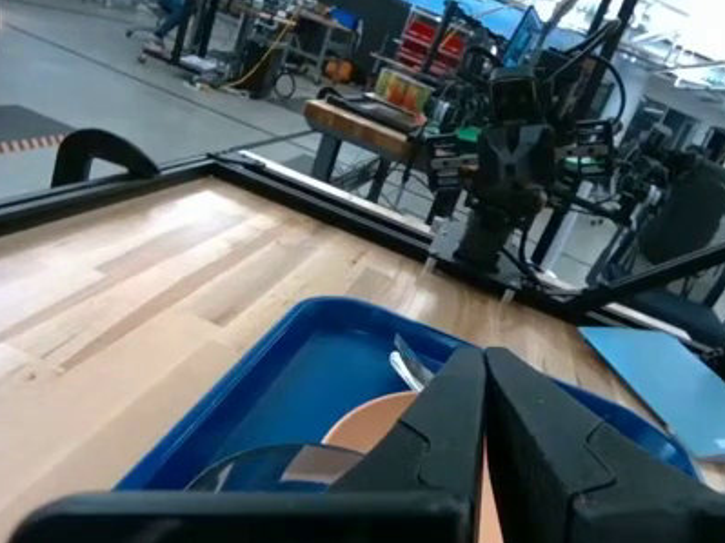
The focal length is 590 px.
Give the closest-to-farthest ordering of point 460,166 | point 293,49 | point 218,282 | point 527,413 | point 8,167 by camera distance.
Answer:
point 527,413 → point 218,282 → point 460,166 → point 8,167 → point 293,49

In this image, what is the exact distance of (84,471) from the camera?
304 millimetres

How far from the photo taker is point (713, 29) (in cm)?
454.7

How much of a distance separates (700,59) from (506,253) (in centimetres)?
498.8

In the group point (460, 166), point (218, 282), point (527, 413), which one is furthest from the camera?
point (460, 166)

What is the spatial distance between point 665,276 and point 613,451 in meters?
0.729

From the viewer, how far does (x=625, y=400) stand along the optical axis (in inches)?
22.35

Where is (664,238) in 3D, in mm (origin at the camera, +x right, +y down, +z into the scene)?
(1412, -154, 2599)

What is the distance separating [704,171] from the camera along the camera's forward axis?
248.7 centimetres

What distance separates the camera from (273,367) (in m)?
0.424

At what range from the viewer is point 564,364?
0.608m

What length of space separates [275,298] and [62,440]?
0.242 m

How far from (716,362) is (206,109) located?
4.603 m

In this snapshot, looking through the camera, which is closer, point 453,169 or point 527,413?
point 527,413

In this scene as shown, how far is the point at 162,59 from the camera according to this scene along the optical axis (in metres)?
5.597

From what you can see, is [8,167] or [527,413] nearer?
[527,413]

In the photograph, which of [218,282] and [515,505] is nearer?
[515,505]

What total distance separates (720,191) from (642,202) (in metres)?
1.067

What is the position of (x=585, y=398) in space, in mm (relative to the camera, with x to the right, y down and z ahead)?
(204, 116, 515)

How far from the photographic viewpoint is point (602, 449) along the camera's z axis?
0.064 m

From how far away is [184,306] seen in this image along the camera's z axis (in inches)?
18.87

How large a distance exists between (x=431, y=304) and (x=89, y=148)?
392 mm

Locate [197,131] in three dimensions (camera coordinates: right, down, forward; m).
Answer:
(-1.105, -0.951, 4.160)
